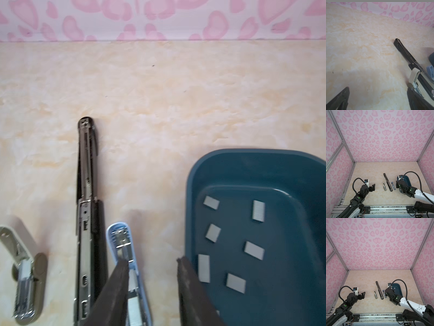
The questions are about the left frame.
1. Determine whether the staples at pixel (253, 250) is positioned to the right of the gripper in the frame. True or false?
True.
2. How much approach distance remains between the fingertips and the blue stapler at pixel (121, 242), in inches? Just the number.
3.4
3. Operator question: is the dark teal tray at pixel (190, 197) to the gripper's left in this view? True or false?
False.
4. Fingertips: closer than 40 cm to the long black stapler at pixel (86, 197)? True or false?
True.
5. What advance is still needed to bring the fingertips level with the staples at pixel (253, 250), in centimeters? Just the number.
8.5
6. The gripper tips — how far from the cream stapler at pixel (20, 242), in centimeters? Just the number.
17.9
